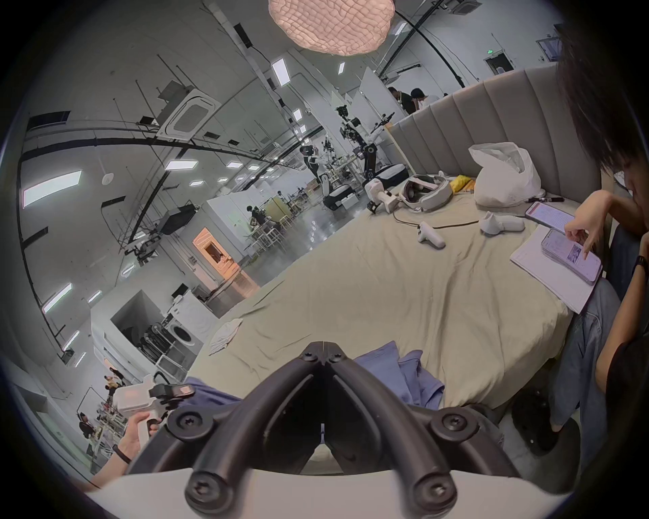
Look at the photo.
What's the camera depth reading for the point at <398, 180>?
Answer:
The range from the camera to the point at <398, 180> is 2488 mm.
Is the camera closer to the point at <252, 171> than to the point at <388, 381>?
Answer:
No.
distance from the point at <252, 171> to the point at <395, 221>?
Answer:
The actual distance between the point at <252, 171> and the point at <395, 221> is close to 8095 mm.
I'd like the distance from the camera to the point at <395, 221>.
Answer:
The point at <395, 221> sits 808 mm from the camera.
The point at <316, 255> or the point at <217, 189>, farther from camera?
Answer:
Comparing the point at <217, 189> and the point at <316, 255>, the more distant object is the point at <217, 189>.
